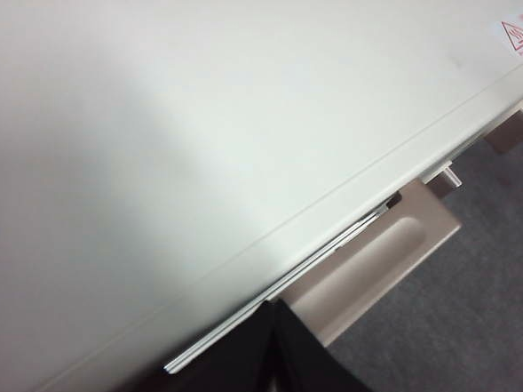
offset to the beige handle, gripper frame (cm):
right: 3.4, up: 0.4 and forward: 2.1
